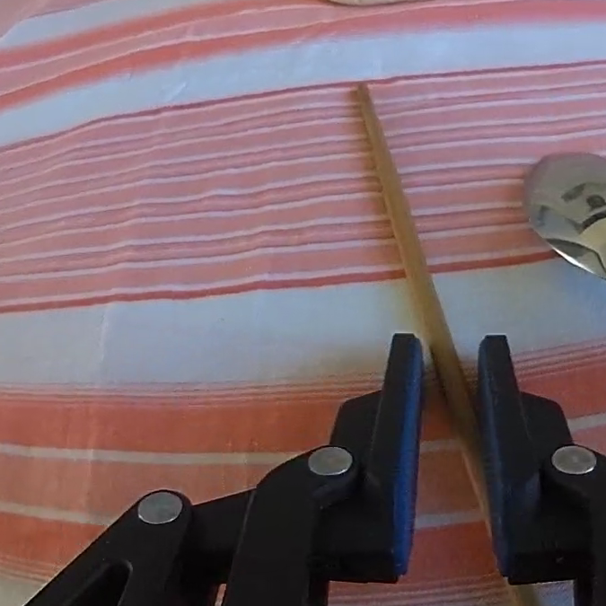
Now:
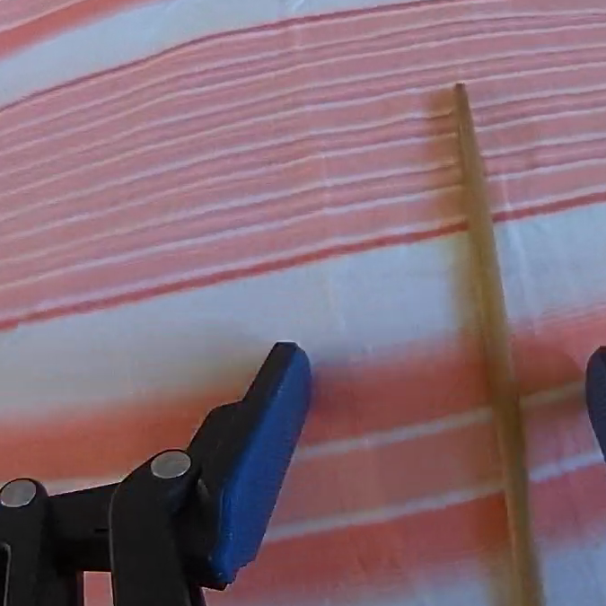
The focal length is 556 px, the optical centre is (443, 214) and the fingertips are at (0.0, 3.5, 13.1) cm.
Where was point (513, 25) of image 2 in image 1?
[344, 113]
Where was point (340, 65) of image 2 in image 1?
[182, 147]
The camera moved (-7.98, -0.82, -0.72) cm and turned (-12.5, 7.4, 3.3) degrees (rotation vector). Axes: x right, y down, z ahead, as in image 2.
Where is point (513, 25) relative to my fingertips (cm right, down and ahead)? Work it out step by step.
Match in image 1: (344, 113)
Lens distortion: small
Without the rotation = (344, 113) rotated by (12.5, -7.4, -3.3) degrees = (248, -17)
Parallax in x = 248 − 513 = -265 px
Pixels from centre = 248 − 443 = -195 px
Depth = (focal length × move right − pixels from centre × move ahead) / parallax = (556 × (-7.98) − (-195) × (-0.72)) / (-265) = (-4436.88 − 140.4) / (-265) = -4577.28 / (-265) = 17.3 cm
Right of the camera ≈ 2.3 cm
Down from the camera ≈ -6.2 cm
From the fingertips = (right, down, depth) − fingertips = (2.3, -6.2, 17.3) − (0.0, 3.5, 13.1) = (2.3, -9.7, 4.2) cm
If I closed now, would that point be between the fingertips? no
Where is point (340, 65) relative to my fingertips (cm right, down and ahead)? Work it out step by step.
Match in image 1: (182, 147)
Lens distortion: too large to triangulate
Depth ≈ 15.8 cm
Right of the camera ≈ -3.0 cm
Down from the camera ≈ -4.4 cm
From the fingertips = (right, down, depth) − fingertips = (-3.0, -4.4, 15.8) − (0.0, 3.5, 13.1) = (-3.0, -7.9, 2.7) cm
If I closed now, would that point be between the fingertips? no
